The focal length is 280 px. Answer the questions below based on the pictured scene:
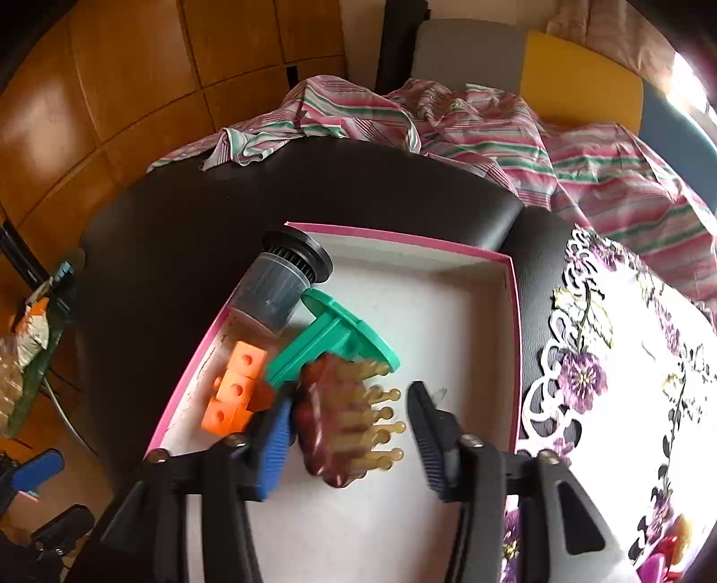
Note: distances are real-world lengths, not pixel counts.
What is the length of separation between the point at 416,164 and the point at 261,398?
0.363 meters

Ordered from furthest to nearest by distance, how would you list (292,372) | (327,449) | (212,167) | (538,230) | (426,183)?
(212,167)
(426,183)
(538,230)
(292,372)
(327,449)

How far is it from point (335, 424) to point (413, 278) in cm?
14.0

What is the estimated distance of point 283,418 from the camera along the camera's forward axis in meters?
0.095

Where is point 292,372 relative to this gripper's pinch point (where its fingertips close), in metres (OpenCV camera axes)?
(-0.032, -0.006, 0.009)

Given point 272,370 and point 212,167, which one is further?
point 212,167

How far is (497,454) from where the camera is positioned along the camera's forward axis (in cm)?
6.7

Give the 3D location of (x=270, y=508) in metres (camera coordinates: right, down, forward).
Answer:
(-0.047, 0.111, 0.123)

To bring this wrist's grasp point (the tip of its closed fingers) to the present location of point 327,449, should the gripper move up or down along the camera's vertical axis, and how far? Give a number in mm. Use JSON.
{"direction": "down", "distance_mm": 18}

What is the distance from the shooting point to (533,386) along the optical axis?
153 mm

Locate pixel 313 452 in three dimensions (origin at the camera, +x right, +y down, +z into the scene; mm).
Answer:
(-16, 56, 99)

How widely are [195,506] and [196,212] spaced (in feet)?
1.201

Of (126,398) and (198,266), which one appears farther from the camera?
(198,266)

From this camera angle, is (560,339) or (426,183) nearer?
(560,339)

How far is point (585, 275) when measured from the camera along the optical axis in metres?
0.204

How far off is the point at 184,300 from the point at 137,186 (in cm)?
58.4

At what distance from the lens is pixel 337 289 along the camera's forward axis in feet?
0.693

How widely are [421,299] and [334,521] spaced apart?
16.0 centimetres

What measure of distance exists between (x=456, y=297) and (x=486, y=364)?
5.9 cm

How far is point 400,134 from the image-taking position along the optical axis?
413mm

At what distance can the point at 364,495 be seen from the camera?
126 mm

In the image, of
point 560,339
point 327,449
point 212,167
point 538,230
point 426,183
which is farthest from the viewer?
point 212,167

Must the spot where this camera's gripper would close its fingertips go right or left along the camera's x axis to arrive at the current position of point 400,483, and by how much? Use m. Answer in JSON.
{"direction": "right", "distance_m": 0.025}

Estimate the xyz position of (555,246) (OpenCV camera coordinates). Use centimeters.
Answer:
(21.7, -7.1, 23.0)

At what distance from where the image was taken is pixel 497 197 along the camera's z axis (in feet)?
0.966

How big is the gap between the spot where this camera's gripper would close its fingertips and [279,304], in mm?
75

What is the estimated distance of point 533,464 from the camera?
2.48 inches
